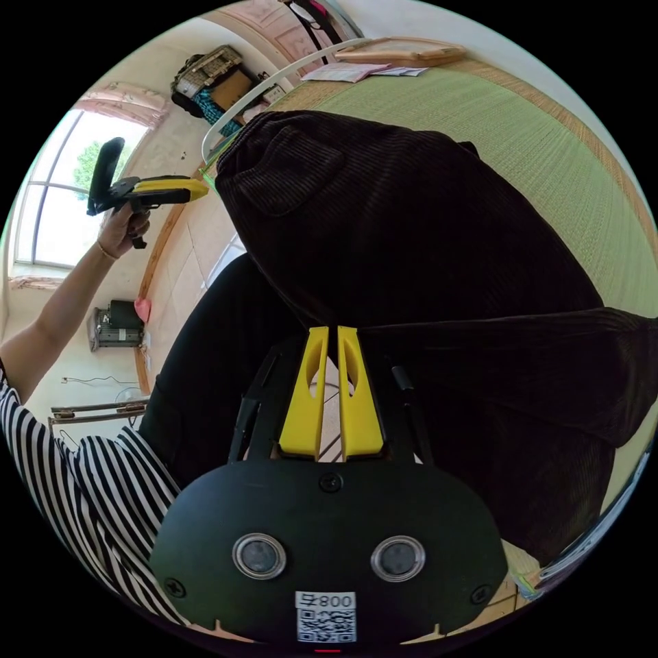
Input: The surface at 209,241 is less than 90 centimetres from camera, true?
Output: nope
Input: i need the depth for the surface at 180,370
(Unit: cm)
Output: 20.7 centimetres
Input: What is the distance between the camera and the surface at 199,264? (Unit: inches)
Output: 54.7 inches
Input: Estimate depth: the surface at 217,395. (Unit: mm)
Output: 222 millimetres
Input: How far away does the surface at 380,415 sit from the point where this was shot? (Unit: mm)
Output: 70 millimetres
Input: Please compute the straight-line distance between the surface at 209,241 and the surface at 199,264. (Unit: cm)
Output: 22.0 centimetres
